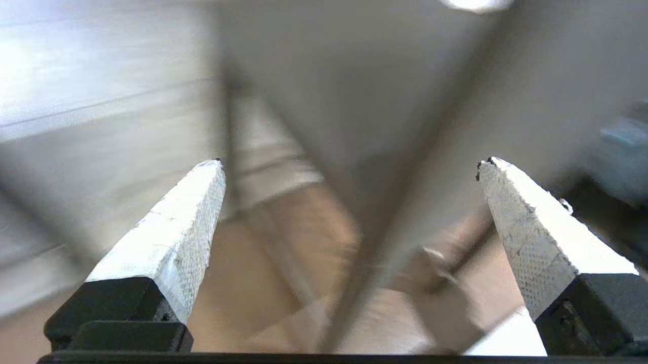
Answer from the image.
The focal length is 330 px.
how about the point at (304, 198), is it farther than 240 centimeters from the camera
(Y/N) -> N
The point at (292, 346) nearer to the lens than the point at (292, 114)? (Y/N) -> N
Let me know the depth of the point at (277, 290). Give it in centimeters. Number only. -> 81.2
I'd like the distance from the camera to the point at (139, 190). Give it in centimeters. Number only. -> 94.2
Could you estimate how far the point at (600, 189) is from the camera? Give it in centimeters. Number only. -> 88.2
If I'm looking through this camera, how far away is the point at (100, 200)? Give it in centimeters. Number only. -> 89.8
